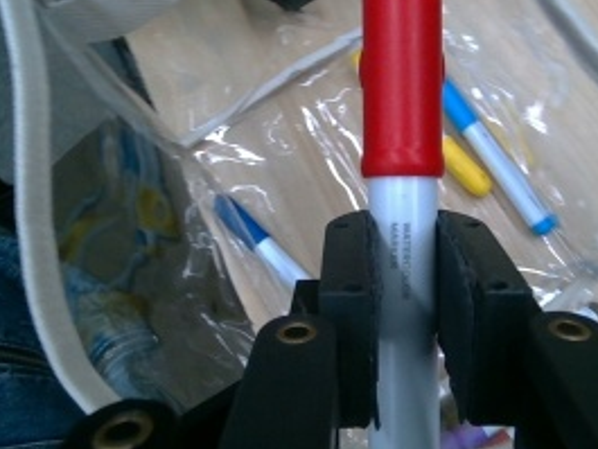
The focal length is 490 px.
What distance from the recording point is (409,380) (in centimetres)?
10.3

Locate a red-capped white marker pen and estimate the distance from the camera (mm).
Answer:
(402, 172), 107 mm

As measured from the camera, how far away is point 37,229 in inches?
5.86

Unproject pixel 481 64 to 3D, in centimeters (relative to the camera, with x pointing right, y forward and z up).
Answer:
(13.5, 34.6, 11.8)

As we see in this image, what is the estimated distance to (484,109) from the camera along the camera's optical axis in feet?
1.114

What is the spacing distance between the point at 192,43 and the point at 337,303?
1.137 feet

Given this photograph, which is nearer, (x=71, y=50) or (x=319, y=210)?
(x=71, y=50)

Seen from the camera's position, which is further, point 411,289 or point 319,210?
point 319,210

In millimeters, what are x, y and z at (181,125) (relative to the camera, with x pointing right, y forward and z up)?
(-83, 367, 72)

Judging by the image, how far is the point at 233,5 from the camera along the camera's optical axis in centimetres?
38.1

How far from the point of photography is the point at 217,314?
346 mm

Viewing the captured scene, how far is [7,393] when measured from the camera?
11.66 inches

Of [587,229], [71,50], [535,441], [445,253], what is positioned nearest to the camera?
[535,441]

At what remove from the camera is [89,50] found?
213mm

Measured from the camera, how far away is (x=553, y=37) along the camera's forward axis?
13.46 inches

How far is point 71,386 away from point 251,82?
27.1cm

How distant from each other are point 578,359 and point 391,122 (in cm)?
6.4

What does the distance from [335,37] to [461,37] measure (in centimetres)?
9.5
